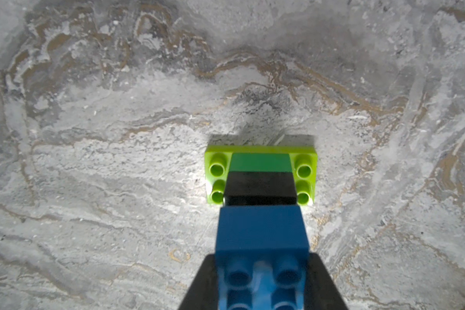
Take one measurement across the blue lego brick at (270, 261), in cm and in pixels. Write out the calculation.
True size ≈ 3.0 cm
Endpoints: (216, 263), (306, 261)
Size in pixels = √((306 − 216)² + (263 − 261)²) = 90 px
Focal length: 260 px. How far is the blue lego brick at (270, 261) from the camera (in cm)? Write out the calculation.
Distance from the camera = focal length × true size / size in pixels = 260 × 3.0 / 90 = 8.7 cm
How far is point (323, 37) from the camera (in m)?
0.14
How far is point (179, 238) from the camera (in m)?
0.17
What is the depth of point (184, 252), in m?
0.18
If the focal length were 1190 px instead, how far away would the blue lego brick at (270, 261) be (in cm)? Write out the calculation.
Distance from the camera = focal length × true size / size in pixels = 1190 × 3.0 / 90 = 39.7 cm
